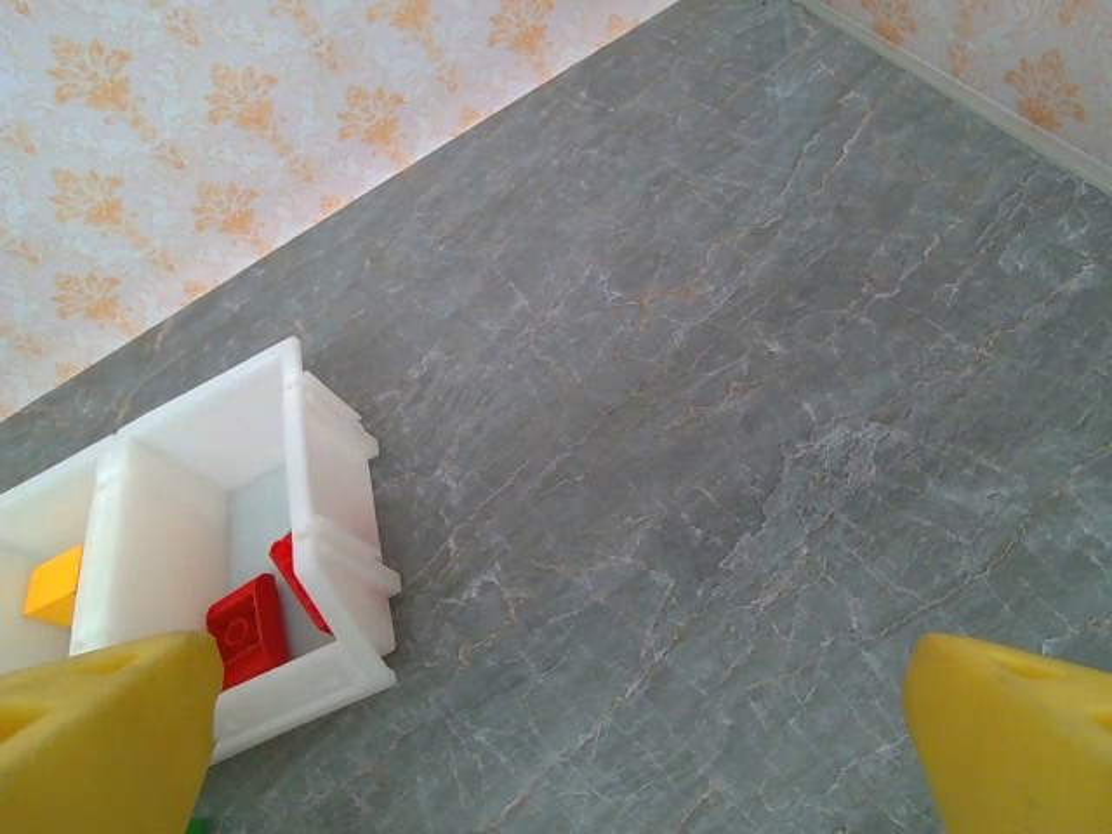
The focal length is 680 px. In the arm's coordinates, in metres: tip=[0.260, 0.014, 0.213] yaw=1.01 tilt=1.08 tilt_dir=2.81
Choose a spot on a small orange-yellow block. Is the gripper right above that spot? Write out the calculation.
Small orange-yellow block: at (52, 589)
Where the gripper would land: (778, 781)
Gap right in the picture ≈ -0.393 m
Gap up in the picture ≈ 0.106 m
Picture right, in the arm's axes = (cos(yaw), sin(yaw)) = (cos(1.01), sin(1.01)) = (0.532, 0.847)
Picture up, in the arm's axes = (-sin(yaw), cos(yaw)) = (-0.847, 0.532)
Move = gap right × picture right + gap up × picture up = -0.393 × (0.532, 0.847) + 0.106 × (-0.847, 0.532) = (-0.299, -0.276) m
Goal = tip + move = (0.260, 0.014) + (-0.299, -0.276) = (-0.039, -0.262) m
Distance to move = √((-0.299)² + (-0.276)²) = 0.407 m
Lined up (within 0.02 m)? 0.407 ≥ 0.02, so no
